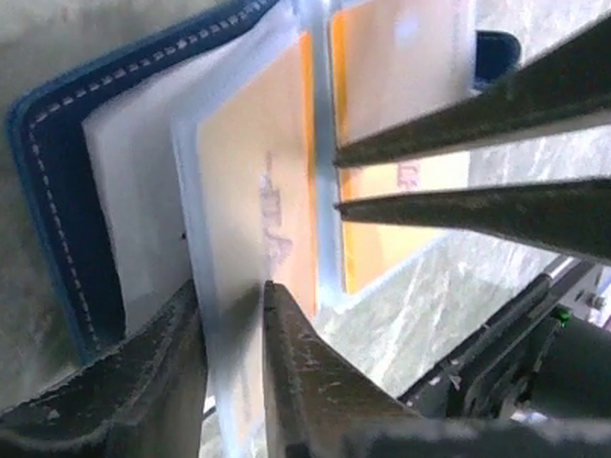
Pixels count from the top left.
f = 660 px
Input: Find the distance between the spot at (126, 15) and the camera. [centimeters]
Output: 12.5 centimeters.
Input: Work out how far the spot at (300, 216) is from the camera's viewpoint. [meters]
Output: 0.162 meters.
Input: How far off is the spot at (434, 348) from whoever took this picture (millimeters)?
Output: 307 millimeters.
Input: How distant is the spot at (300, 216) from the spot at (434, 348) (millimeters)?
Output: 167 millimeters.
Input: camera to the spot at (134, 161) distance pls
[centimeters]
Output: 12.1 centimeters.
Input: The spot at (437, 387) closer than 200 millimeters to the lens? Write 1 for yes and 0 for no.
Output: 0
